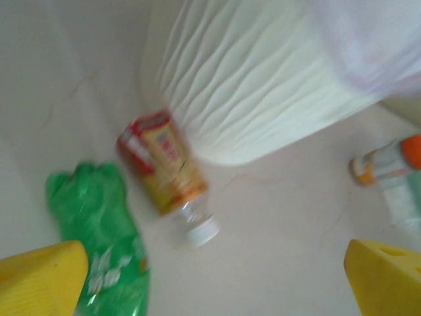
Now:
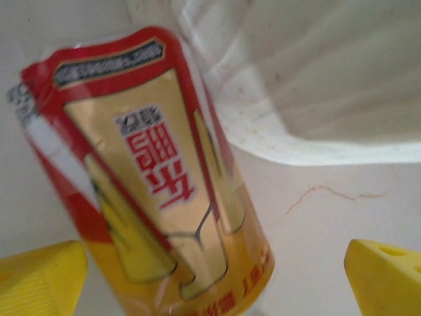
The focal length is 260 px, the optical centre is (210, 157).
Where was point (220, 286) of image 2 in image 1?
[188, 186]
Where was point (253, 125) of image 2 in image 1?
[198, 143]
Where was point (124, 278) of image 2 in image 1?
[158, 187]
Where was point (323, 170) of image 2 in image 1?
[240, 168]
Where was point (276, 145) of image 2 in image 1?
[209, 151]
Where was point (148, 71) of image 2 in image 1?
[162, 125]
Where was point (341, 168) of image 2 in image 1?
[250, 167]
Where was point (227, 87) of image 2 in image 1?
[186, 129]
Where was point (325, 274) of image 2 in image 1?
[246, 218]
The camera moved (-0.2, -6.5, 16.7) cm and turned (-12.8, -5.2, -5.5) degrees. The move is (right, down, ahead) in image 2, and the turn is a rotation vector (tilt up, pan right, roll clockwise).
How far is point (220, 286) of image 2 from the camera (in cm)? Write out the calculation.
Same point in image 1: (188, 186)
Lens distortion: small
With the camera's turn undone = (188, 186) rotated by (12.8, 5.2, 5.5) degrees = (212, 127)
Disparity in y = 127 − 286 = -159 px
Pixels from centre = 127 − 157 = -30 px
Depth = (focal length × move down − pixels from centre × move ahead) / disparity = (260 × (-6.5) − (-30) × 16.7) / (-159) = (-1690 − (-501)) / (-159) = -1189 / (-159) = 7.5 cm
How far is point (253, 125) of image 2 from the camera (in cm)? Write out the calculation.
Same point in image 1: (198, 143)
Lens distortion: small
With the camera's turn undone = (198, 143) rotated by (12.8, 5.2, 5.5) degrees = (226, 83)
Disparity in y = 83 − 125 = -42 px
Pixels from centre = 83 − 157 = -74 px
Depth = (focal length × move down − pixels from centre × move ahead) / disparity = (260 × (-6.5) − (-74) × 16.7) / (-42) = (-1690 − (-1235.8)) / (-42) = -454.2 / (-42) = 10.8 cm
